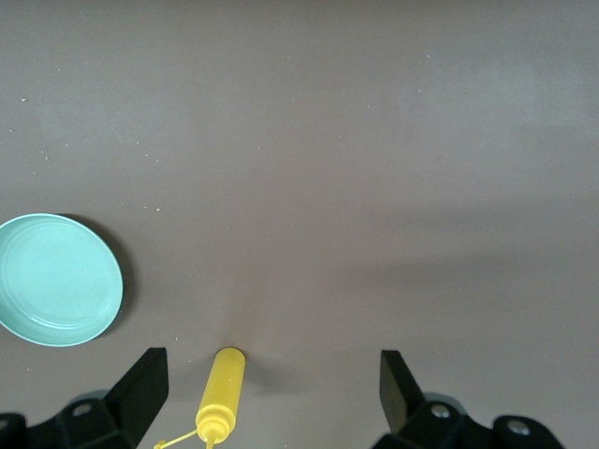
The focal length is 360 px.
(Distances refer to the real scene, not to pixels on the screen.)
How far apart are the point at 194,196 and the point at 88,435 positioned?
0.441 meters

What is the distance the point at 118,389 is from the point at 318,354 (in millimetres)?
484

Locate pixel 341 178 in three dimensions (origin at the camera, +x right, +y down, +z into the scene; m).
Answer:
(0.056, -0.068, 0.514)

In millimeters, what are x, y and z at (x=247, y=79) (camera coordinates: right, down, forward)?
(-73, -197, 483)

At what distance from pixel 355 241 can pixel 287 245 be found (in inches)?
3.89

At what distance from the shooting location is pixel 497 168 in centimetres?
51.8

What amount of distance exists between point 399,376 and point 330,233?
407mm

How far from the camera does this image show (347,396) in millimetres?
588

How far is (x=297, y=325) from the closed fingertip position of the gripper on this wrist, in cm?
40.5

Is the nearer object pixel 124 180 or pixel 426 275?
pixel 124 180

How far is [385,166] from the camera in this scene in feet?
1.681

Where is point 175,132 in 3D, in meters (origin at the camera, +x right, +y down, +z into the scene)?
(-0.173, -0.129, 0.495)

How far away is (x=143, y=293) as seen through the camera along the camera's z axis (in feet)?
1.780

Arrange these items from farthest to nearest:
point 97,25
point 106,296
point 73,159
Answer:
1. point 106,296
2. point 73,159
3. point 97,25

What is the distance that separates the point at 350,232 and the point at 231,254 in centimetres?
17.7

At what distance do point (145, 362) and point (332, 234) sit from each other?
1.346 ft

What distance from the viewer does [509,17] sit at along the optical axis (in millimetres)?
479

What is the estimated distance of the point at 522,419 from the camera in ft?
0.318

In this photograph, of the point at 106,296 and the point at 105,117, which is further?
the point at 106,296

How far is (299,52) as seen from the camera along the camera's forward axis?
47.9 centimetres

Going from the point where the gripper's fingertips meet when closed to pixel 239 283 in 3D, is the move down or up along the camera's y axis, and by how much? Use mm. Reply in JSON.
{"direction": "down", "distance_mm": 27}

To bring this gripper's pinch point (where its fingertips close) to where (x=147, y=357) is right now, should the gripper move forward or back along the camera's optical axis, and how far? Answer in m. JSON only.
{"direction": "back", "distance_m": 0.028}

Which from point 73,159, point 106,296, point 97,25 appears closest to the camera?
point 97,25

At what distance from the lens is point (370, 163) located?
511mm

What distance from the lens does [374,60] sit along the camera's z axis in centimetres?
48.3

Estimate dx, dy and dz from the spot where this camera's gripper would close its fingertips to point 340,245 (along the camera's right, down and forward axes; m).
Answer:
(0.067, -0.031, 0.369)
